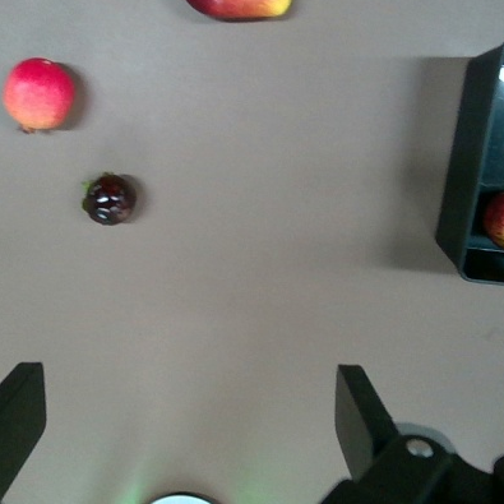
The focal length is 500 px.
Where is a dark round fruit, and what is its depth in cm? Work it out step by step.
Pixel: (110, 198)
Edge pixels: (102, 224), (118, 175)
Apparent span = √((118 − 102)² + (224 − 175)²) = 52 px
Physical span ≈ 6.0 cm
Distance = focal length × physical span ÷ apparent span = 500 × 6.0 ÷ 52 = 57.7 cm
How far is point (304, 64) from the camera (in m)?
0.569
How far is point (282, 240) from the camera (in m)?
0.613
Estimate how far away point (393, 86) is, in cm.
56.7
